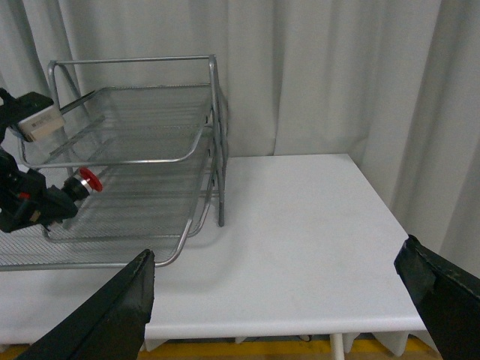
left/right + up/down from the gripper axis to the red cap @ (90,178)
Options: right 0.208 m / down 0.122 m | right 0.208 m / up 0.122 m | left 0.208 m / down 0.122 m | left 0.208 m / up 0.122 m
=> left 0.208 m / down 0.122 m
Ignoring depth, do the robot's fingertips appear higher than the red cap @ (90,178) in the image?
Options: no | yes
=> no
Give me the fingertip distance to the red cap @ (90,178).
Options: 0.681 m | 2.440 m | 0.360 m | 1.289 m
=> 0.360 m
